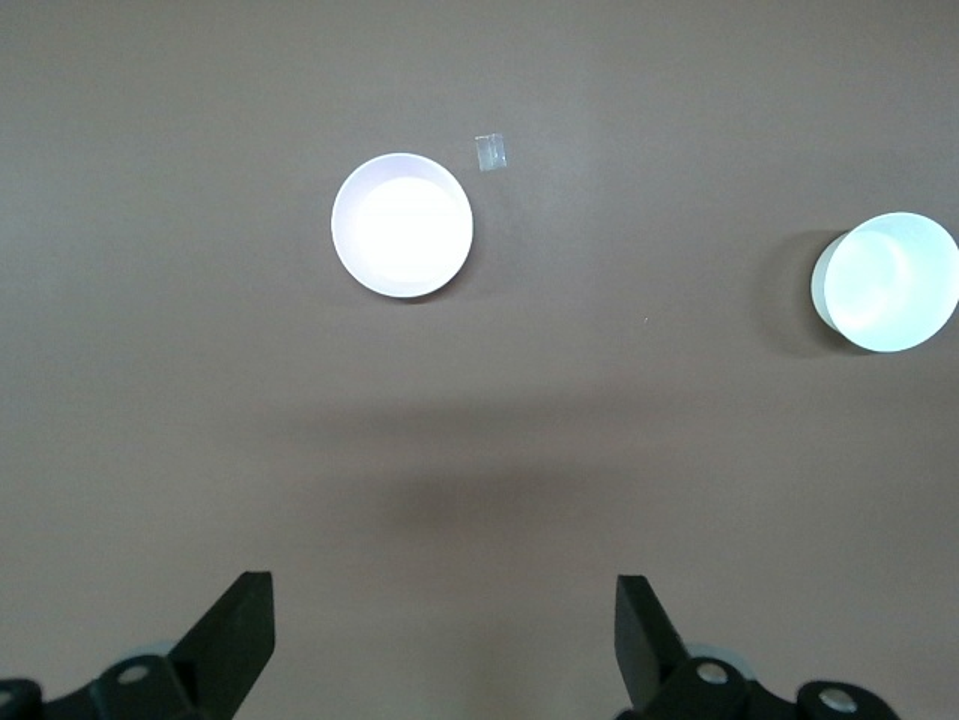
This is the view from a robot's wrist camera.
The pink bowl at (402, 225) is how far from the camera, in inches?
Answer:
21 inches.
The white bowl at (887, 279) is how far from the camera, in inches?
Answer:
21 inches.
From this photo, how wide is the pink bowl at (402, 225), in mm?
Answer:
126 millimeters.
